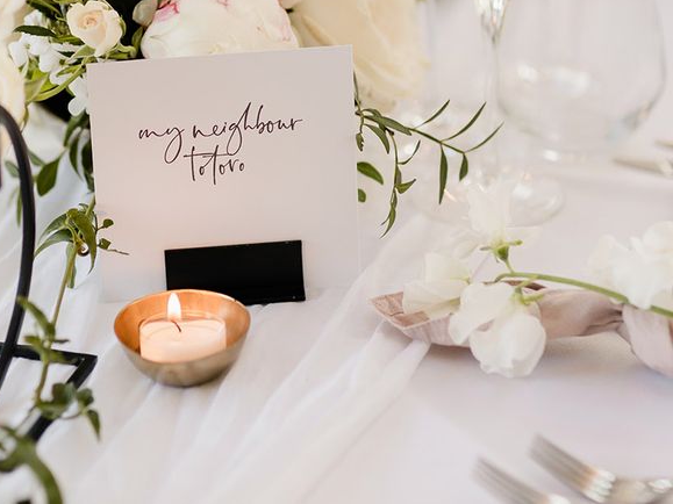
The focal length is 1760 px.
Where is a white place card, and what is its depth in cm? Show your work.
Position in the image: (224, 160)
Edges: (94, 170), (355, 151)
Size in the image = √((355 − 94)² + (170 − 151)²) = 262 px
True size ≈ 12.4 cm
Distance from the camera = focal length × true size ÷ size in the image = 1760 × 12.4 ÷ 262 = 83.3 cm
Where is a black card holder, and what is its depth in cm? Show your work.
Position in the image: (241, 271)
Edges: (165, 267), (303, 273)
Size in the image = √((303 − 165)² + (273 − 267)²) = 138 px
True size ≈ 6.7 cm
Distance from the camera = focal length × true size ÷ size in the image = 1760 × 6.7 ÷ 138 = 85.4 cm
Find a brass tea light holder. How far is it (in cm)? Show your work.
Position in the image: (188, 312)
Edges: (115, 336), (246, 332)
Size in the image = √((246 − 115)² + (336 − 332)²) = 131 px
True size ≈ 5.9 cm
Distance from the camera = focal length × true size ÷ size in the image = 1760 × 5.9 ÷ 131 = 79.3 cm
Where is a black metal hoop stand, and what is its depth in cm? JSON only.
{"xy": [23, 261], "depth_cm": 74.3}
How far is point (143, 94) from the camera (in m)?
0.823
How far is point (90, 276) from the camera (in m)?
0.863
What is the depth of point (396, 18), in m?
0.940
